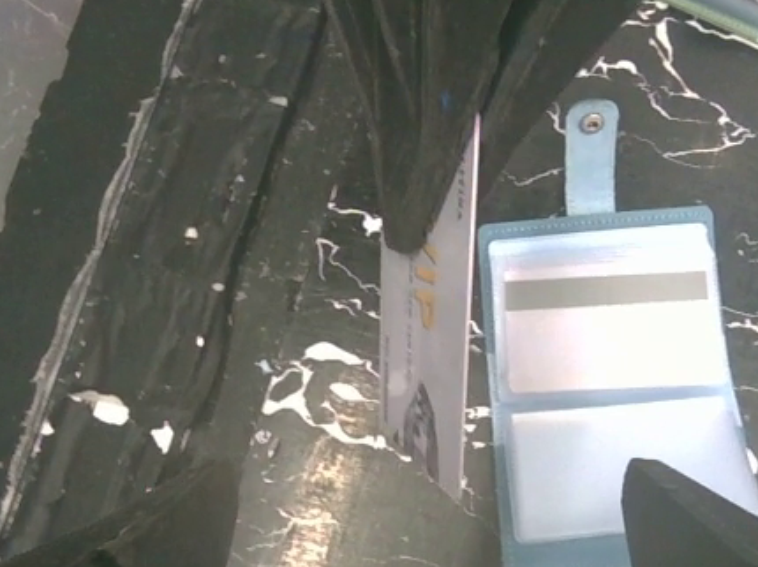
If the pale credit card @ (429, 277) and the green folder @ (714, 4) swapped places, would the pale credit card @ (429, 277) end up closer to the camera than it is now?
no

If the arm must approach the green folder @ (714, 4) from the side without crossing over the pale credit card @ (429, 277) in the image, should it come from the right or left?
right

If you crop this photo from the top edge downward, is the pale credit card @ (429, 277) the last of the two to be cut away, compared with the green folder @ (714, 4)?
yes

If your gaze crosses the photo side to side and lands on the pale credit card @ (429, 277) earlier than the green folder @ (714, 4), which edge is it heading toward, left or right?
right

